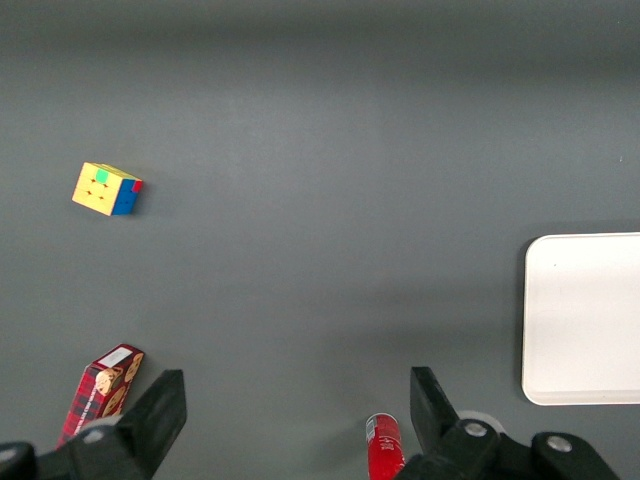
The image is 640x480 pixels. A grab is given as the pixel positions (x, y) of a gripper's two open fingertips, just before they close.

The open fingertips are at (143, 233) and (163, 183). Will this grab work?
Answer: No

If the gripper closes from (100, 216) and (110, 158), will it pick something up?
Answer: Yes

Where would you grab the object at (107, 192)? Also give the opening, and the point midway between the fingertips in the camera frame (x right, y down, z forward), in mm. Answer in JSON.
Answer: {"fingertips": [[97, 160], [116, 220]], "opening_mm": 89, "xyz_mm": [-314, -80, 562]}

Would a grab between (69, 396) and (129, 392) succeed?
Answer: Yes

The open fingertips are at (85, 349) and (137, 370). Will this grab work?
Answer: No

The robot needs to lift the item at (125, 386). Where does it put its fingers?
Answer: [[82, 367], [120, 414]]

